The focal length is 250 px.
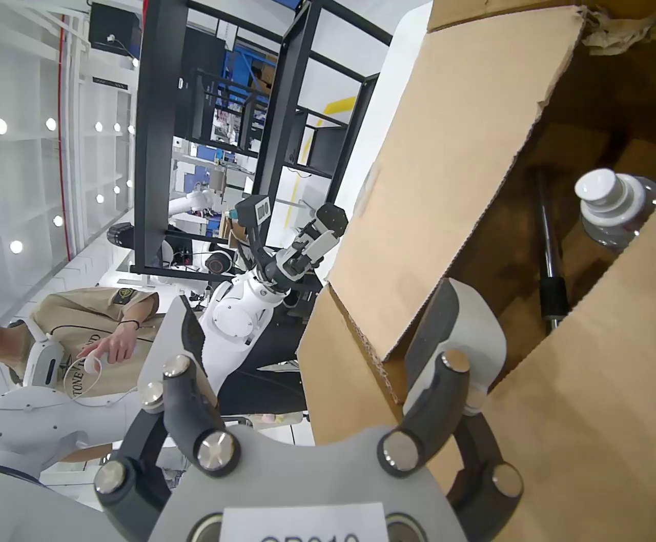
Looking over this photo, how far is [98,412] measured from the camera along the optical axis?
1.494 feet

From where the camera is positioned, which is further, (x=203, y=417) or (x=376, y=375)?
(x=376, y=375)

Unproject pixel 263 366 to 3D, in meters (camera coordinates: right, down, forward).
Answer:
(-0.193, 0.333, 0.836)

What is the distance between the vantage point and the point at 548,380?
0.092 metres

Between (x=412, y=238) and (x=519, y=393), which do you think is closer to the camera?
(x=519, y=393)

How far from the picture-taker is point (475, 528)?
0.054 metres

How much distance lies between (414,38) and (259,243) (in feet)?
1.620

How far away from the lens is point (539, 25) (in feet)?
0.339

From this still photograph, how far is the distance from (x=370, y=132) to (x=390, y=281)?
1.555 feet

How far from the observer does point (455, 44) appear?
15.1cm

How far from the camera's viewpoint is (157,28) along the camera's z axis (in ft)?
1.518

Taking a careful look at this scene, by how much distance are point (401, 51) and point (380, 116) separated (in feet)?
0.430

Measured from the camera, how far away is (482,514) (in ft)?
0.184

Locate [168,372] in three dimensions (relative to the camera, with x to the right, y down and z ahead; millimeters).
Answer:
(-47, 32, 75)

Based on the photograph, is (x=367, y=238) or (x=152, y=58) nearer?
(x=367, y=238)

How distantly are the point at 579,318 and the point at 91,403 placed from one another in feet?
2.298

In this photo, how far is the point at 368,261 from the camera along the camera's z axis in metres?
0.223

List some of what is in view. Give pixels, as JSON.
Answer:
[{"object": "white cap", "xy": [611, 197]}, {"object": "black grip", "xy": [553, 296]}]
